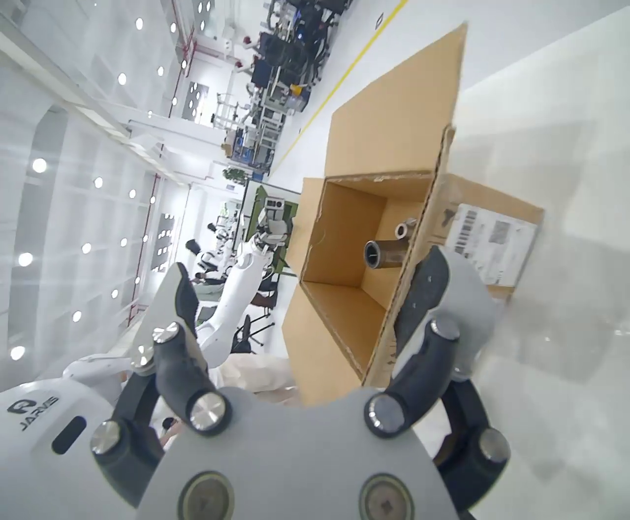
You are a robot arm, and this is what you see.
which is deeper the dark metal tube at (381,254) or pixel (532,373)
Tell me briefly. The dark metal tube at (381,254) is the more distant one.
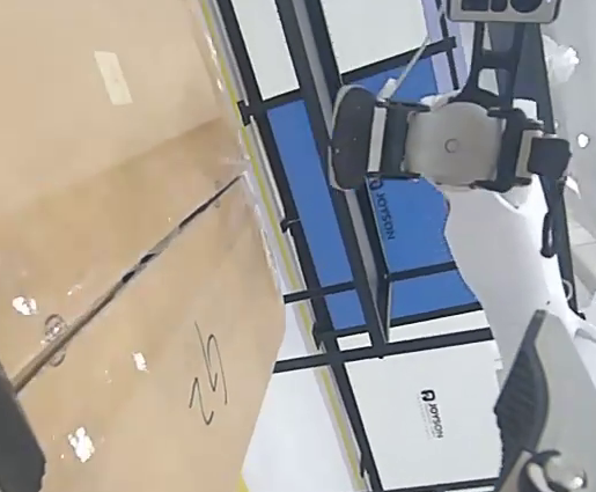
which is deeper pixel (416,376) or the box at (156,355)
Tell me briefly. Pixel (416,376) is the more distant one.
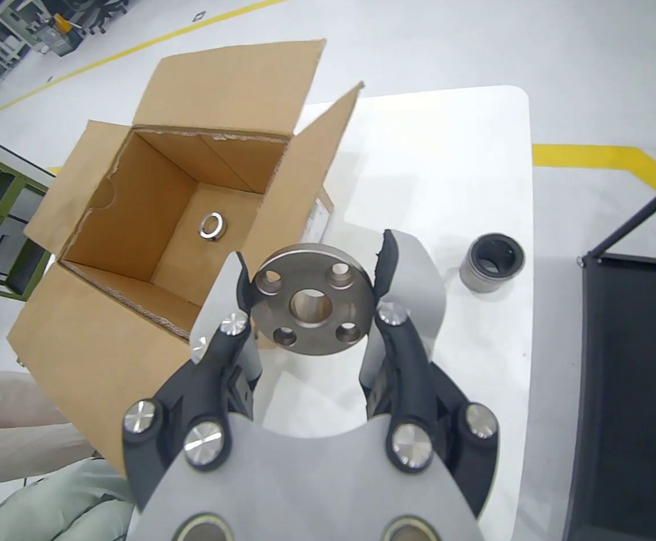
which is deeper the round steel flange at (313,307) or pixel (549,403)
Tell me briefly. Pixel (549,403) is the more distant one.
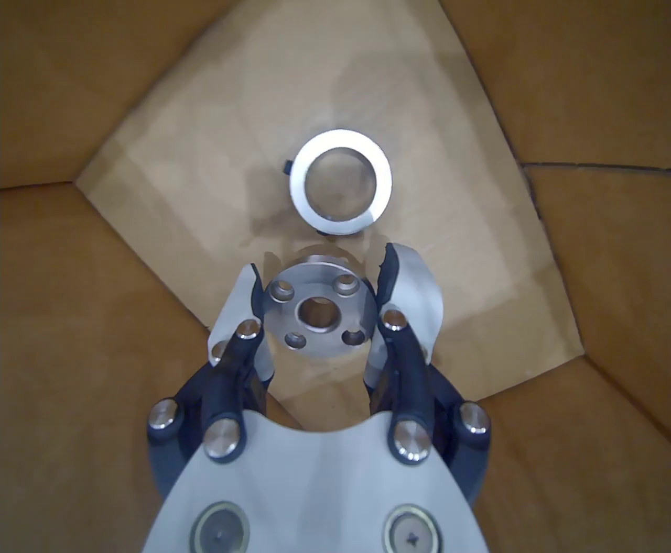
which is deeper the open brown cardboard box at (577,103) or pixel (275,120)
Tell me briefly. Pixel (275,120) is the more distant one.
